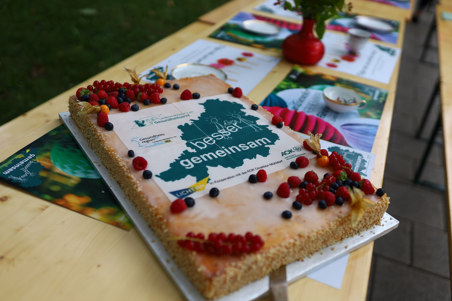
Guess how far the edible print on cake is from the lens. Approx. 0.804 meters.
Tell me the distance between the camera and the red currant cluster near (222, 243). Approx. 0.635 meters.
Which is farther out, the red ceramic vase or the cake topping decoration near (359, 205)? The red ceramic vase.
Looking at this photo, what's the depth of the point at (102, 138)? Approx. 0.792 meters.
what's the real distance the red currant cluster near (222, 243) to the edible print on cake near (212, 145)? Approx. 0.213 meters.
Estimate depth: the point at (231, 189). Approx. 0.722 meters.
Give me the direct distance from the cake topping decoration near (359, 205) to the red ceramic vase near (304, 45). Approx. 0.614 meters.
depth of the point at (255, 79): Approx. 1.149 meters.
